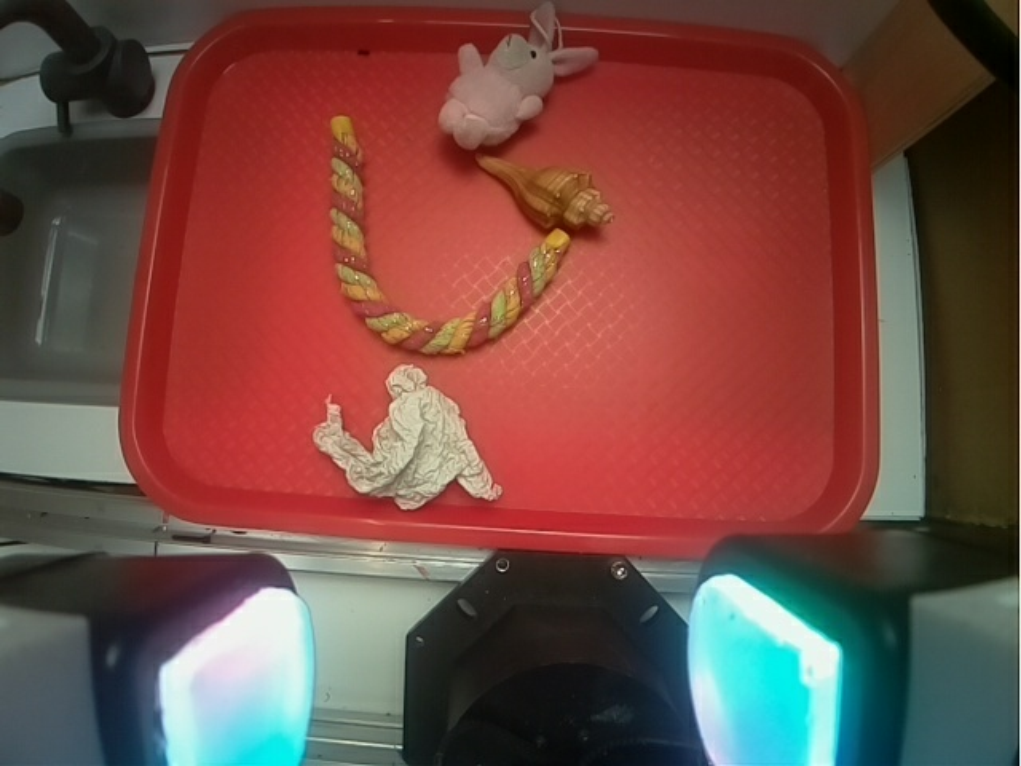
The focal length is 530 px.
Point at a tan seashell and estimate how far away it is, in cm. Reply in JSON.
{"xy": [554, 195], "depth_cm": 30.3}
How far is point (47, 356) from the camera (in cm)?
33.0
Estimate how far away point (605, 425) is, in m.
0.306
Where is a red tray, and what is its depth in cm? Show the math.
Pixel: (678, 399)
Edges: (141, 260), (875, 300)
Size in the image = √((875 - 141)² + (300 - 260)²) = 735 px
Physical size ≈ 44.0 cm
Depth = focal length × physical size / size in the image = 530 × 44.0 / 735 = 31.7 cm
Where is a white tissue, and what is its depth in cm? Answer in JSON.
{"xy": [426, 423], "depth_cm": 29.7}
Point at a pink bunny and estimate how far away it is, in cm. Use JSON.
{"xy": [498, 94], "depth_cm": 30.4}
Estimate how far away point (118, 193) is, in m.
0.337
